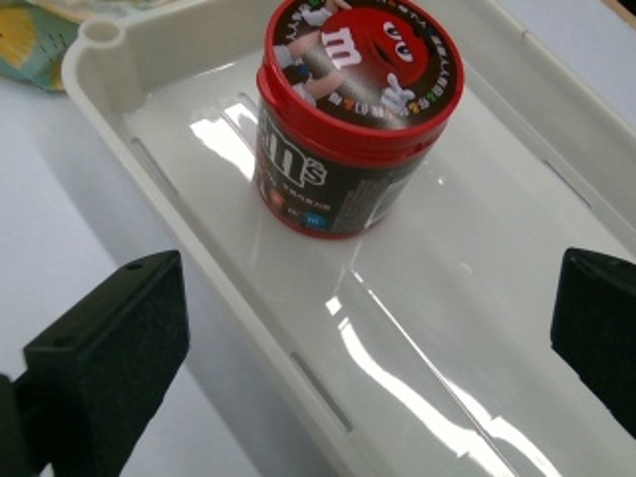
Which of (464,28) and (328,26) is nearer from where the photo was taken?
(328,26)

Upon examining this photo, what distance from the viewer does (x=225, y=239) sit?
18.3 cm

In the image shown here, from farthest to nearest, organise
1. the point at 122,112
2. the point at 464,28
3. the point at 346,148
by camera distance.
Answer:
the point at 464,28, the point at 122,112, the point at 346,148

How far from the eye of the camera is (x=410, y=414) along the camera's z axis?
168 mm

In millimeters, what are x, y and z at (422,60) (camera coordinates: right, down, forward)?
(33, -57, 136)

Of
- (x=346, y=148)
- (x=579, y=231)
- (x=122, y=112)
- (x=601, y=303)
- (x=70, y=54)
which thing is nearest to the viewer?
(x=601, y=303)

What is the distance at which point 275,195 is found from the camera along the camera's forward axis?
0.175m

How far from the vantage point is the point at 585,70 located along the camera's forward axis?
28.7 centimetres

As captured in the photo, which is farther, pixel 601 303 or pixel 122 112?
pixel 122 112

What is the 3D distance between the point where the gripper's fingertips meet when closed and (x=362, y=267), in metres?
0.078

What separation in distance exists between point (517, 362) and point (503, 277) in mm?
39

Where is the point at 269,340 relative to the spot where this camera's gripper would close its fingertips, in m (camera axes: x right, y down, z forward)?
(-0.027, 0.024, 0.019)

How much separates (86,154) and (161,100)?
0.139 feet

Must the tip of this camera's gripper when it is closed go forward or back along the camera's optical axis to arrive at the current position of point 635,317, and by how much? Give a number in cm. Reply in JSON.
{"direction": "back", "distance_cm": 4.2}

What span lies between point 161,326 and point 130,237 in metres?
0.109

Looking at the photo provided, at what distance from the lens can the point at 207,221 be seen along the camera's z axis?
7.28 inches

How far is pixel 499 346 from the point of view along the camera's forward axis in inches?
7.32

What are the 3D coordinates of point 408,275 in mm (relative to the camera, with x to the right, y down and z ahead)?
(41, 16, 192)

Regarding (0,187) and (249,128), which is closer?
(0,187)

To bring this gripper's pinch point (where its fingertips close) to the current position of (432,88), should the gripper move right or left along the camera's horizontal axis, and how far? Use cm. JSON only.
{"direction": "right", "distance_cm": 2.3}

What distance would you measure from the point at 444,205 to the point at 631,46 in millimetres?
232

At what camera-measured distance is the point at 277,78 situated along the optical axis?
0.126 m

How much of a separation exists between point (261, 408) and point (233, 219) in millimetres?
78

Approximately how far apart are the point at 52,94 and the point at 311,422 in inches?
7.17

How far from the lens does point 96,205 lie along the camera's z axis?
7.10 inches

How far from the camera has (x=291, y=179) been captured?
15.7 centimetres

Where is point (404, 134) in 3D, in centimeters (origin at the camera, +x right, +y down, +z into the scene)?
(2.5, -3.1, 12.6)
